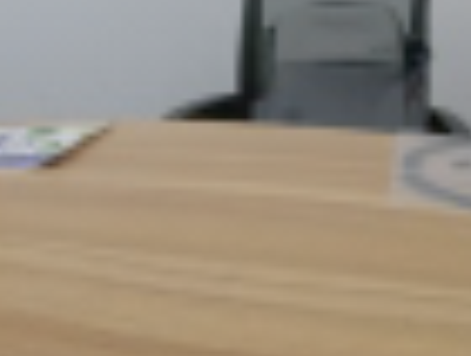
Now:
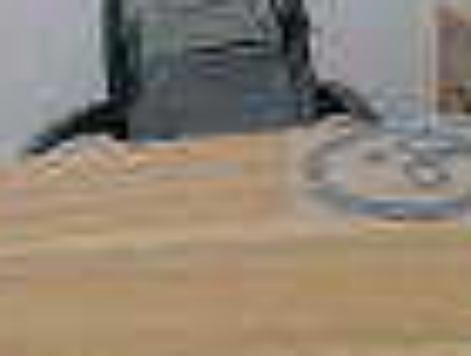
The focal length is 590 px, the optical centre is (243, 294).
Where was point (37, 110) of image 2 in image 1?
[168, 94]
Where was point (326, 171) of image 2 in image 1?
[421, 166]
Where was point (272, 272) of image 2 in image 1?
[364, 226]
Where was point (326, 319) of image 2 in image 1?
[399, 262]
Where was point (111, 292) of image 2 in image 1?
[233, 221]
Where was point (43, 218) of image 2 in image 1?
[181, 165]
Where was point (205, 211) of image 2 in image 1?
[316, 179]
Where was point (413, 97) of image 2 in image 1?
out of view
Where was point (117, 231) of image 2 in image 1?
[243, 182]
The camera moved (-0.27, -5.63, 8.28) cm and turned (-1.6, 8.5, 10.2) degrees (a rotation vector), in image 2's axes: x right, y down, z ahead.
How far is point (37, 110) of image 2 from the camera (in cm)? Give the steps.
In image 1: (168, 94)
Lens distortion: too large to triangulate
Estimated depth ≈ 159.1 cm
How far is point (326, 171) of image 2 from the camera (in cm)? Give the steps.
In image 1: (421, 166)
Lens distortion: too large to triangulate
Estimated depth ≈ 44.4 cm
